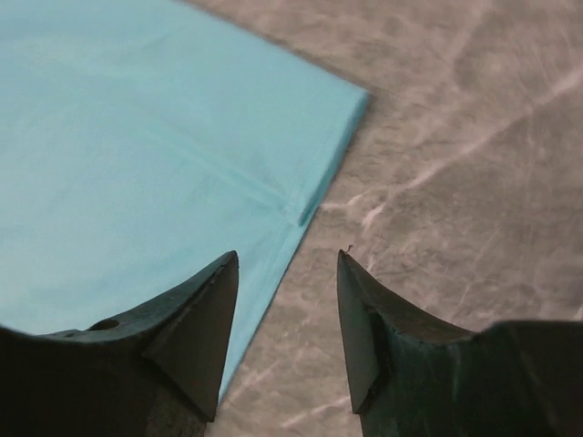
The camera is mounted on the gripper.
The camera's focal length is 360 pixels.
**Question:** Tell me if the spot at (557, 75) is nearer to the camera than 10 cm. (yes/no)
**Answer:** no

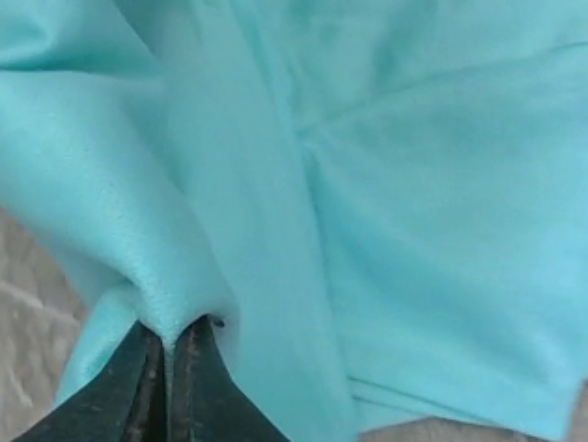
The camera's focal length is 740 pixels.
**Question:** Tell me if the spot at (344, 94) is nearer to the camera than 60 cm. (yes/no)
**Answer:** yes

